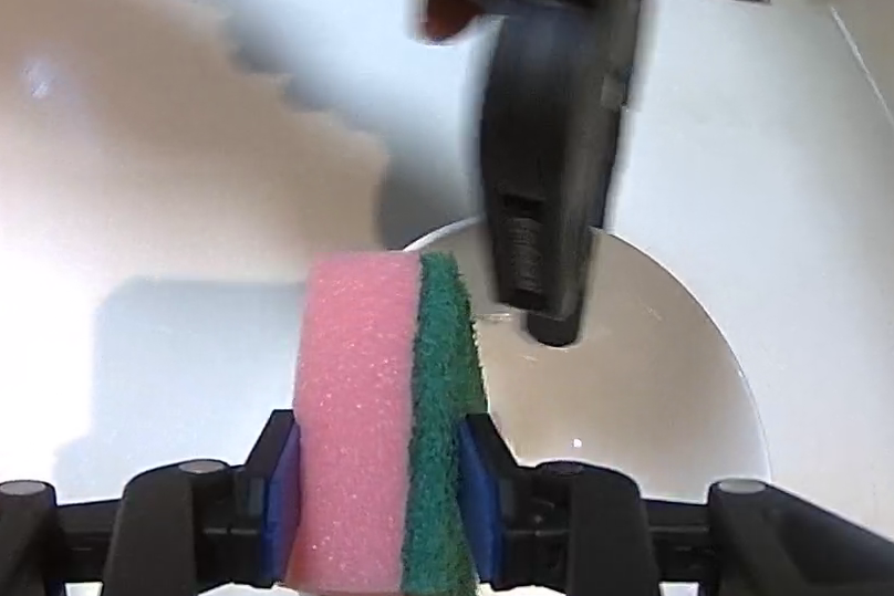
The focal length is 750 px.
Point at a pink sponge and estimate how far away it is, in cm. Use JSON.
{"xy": [356, 354], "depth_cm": 14.5}
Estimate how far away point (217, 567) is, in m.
0.099
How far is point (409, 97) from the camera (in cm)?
27.7
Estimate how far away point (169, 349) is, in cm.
20.7
